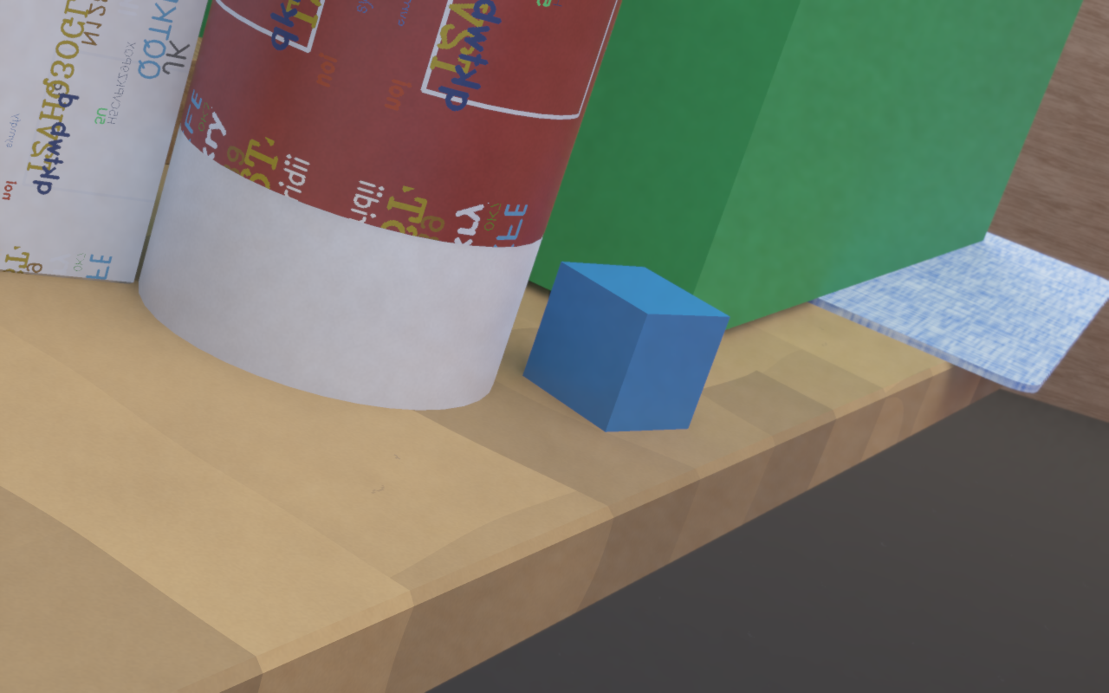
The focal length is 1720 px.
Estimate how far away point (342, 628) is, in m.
0.284
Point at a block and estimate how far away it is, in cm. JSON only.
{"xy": [625, 347], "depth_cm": 40.9}
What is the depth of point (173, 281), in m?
0.383
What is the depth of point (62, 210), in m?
0.385
